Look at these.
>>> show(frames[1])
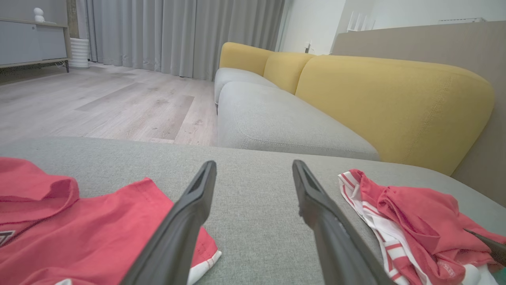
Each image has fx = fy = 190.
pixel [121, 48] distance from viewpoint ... 9.7 ft
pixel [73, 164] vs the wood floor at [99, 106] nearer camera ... pixel [73, 164]
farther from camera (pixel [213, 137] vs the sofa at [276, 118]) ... pixel [213, 137]
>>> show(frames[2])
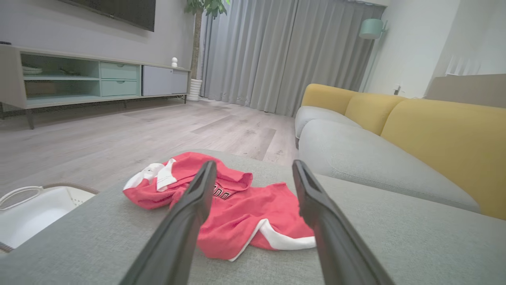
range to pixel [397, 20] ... 8.1 ft
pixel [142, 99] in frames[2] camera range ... 8.6 ft
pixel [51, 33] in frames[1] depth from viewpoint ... 5.8 ft
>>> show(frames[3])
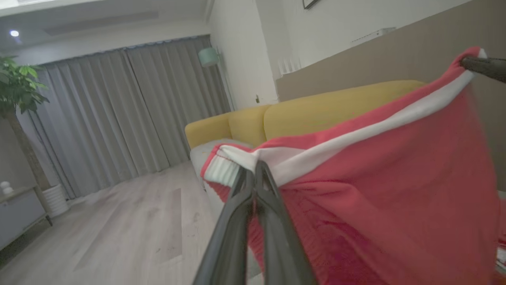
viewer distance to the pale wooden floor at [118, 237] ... 4.8 ft
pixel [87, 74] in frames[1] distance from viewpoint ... 7.1 ft
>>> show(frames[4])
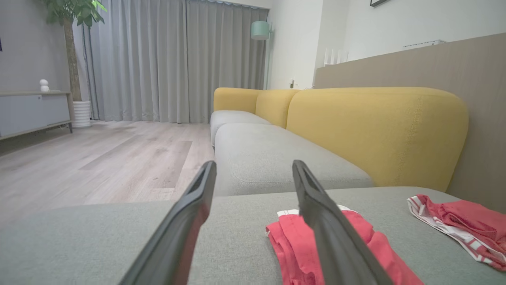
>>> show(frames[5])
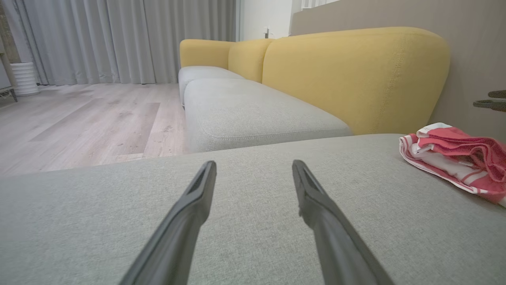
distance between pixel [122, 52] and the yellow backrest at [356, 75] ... 11.1 ft
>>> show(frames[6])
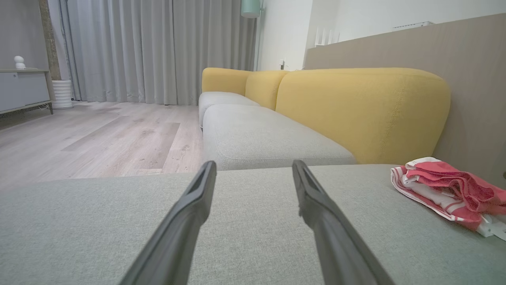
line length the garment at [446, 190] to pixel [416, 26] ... 3.3 ft
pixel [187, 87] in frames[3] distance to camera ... 11.0 ft
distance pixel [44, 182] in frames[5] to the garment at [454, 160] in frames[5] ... 2.1 ft
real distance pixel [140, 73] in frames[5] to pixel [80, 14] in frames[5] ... 3.3 ft
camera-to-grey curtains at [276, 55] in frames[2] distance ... 11.3 ft
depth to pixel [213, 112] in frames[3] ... 11.7 ft
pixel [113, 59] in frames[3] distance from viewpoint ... 9.6 ft
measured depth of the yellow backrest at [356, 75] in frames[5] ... 2.4 ft
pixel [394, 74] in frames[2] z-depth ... 7.2 ft
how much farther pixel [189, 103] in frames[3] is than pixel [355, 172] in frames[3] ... 10.8 ft
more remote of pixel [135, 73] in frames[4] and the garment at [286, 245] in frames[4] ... pixel [135, 73] in frames[4]
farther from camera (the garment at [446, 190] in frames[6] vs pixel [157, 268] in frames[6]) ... the garment at [446, 190] in frames[6]
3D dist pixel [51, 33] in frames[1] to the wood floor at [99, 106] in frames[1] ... 4.0 ft
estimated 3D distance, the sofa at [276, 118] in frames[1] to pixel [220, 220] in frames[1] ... 1.8 ft
